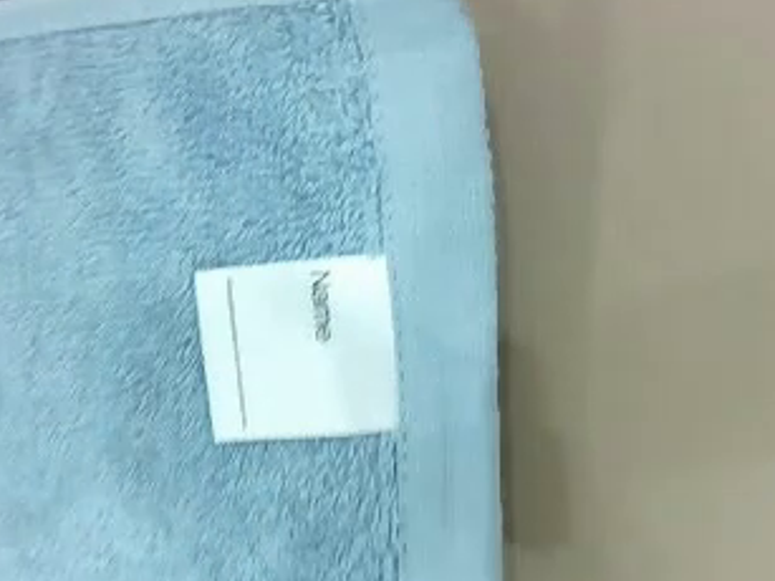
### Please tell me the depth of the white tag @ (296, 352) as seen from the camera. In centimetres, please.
16.7

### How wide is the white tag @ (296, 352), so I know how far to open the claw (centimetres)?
3.5

